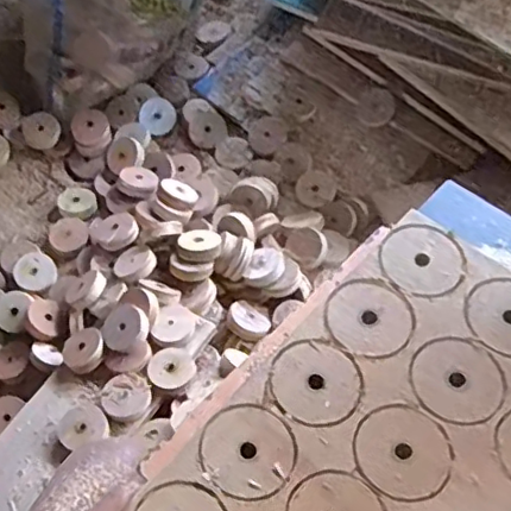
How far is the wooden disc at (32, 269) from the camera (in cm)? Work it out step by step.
Edges: (12, 271), (57, 271)
Physical span ≈ 7.0 cm
Apparent span = 57 - 12 = 45 px
Focal length ≈ 670 px
Depth = focal length · physical span / apparent span = 670 · 7.0 / 45 = 104.2 cm
